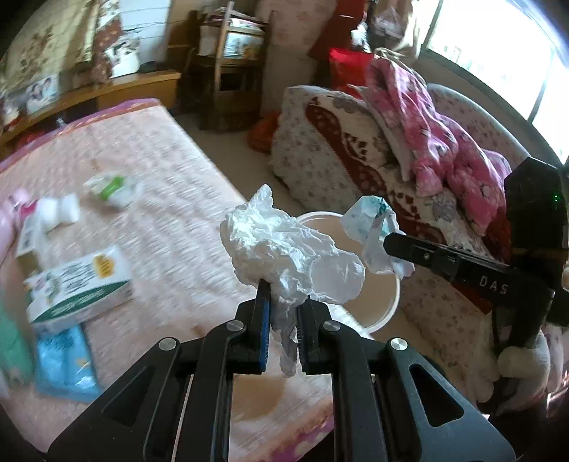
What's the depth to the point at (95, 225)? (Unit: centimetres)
21.6
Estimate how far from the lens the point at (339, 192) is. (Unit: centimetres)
77.1
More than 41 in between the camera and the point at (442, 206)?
no
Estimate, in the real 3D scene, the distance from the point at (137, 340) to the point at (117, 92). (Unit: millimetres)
1356
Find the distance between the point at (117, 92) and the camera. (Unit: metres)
0.792
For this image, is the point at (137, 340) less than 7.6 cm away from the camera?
no
